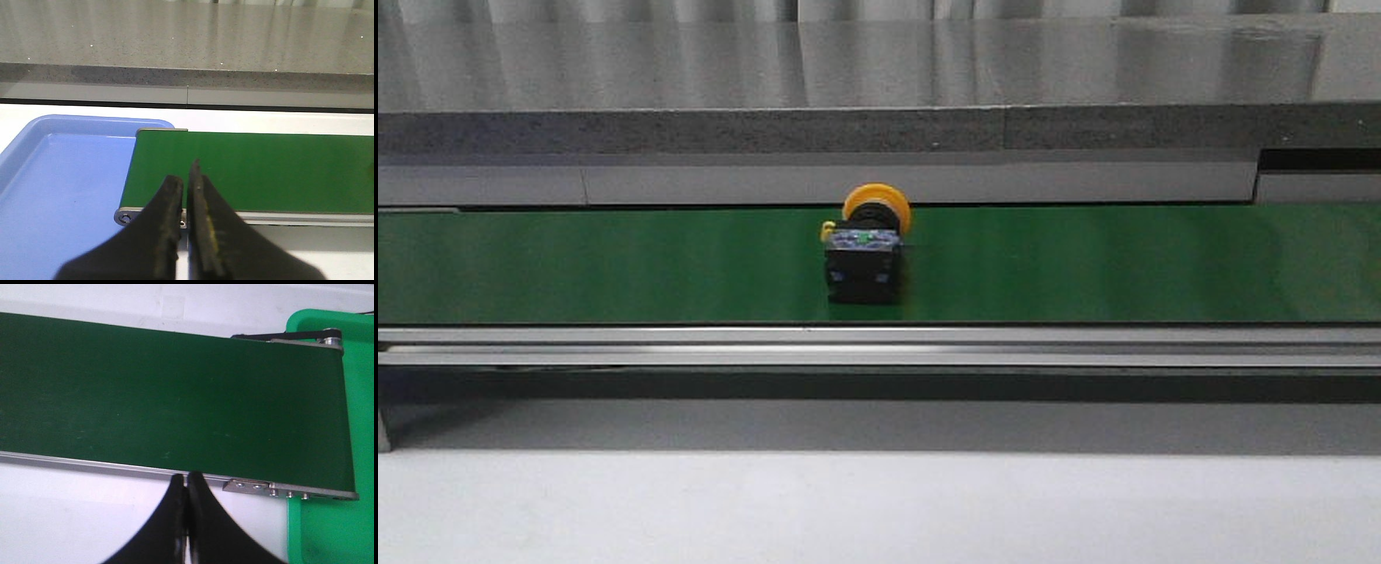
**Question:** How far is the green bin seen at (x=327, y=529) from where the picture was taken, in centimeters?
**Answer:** 30.9

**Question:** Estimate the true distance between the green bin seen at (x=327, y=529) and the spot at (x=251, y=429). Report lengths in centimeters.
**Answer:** 14.4

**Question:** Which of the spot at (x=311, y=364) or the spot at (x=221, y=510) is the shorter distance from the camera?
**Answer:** spot at (x=221, y=510)

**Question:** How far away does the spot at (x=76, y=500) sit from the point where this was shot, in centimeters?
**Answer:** 31.4

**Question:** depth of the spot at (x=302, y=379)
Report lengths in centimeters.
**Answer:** 29.4

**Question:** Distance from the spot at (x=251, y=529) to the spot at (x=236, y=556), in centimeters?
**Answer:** 27.3

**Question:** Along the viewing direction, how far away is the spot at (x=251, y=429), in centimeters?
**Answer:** 27.4

